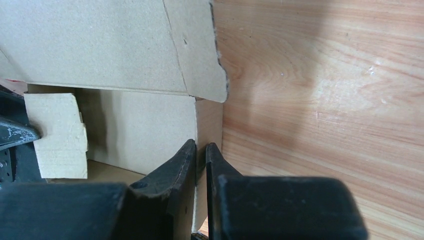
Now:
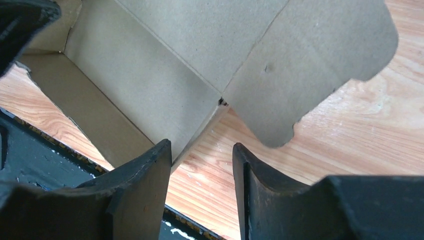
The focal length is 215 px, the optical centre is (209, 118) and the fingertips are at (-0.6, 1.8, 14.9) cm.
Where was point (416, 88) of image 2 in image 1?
[350, 69]
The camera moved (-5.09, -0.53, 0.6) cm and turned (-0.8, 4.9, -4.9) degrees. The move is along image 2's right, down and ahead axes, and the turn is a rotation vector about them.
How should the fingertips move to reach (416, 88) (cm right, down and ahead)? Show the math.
Match in image 1: (350, 69)
Lens distortion: small
With the camera's turn undone = (350, 69) rotated by (0.8, -4.9, 4.9) degrees = (329, 79)
Disparity in x = 329 - 416 = -87 px
Pixels from centre = 329 - 209 = 120 px
Depth = (focal length * move right - pixels from centre * move ahead) / disparity = (215 * (-5.09) - 120 * 0.6) / (-87) = (-1094.35 - 72) / (-87) = -1166.35 / (-87) = 13.4 cm
Right of the camera = (x - centre x) * depth / focal length = (416 - 209) * 13.4 / 215 = 12.9 cm
Down from the camera = (y - centre y) * depth / focal length = (88 - 118) * 13.4 / 215 = -1.9 cm
From the fingertips = (right, down, depth) - fingertips = (12.9, -1.9, 13.4) - (-0.6, 1.8, 14.9) = (13.5, -3.7, -1.5) cm
If I closed now, would that point be between the fingertips? no
